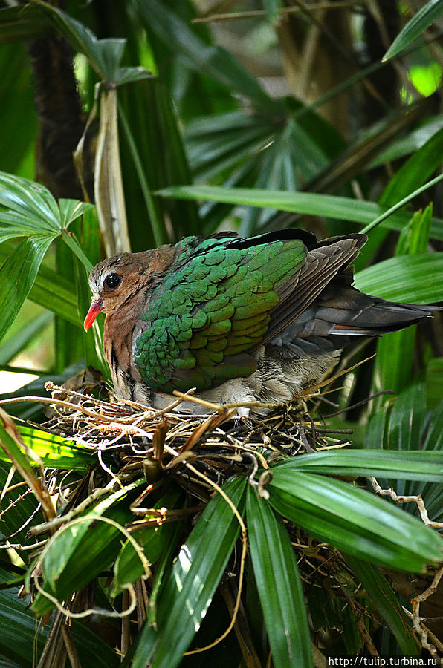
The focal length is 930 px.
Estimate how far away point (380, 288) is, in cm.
59.0
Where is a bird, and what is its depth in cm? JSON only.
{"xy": [235, 318], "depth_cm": 54.4}
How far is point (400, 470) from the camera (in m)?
0.428
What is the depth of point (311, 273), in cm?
54.1
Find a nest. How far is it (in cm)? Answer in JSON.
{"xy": [186, 438], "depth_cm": 52.7}
